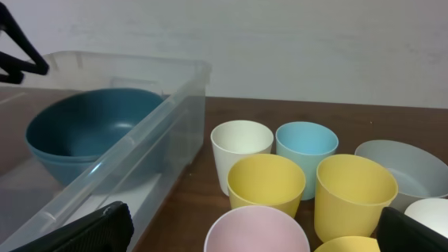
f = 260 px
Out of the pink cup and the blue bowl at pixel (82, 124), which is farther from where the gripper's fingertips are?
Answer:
blue bowl
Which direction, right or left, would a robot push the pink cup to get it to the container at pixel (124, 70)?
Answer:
left
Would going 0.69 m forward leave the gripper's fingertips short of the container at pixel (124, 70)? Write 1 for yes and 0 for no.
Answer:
0
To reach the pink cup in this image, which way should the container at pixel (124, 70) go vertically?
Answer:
down
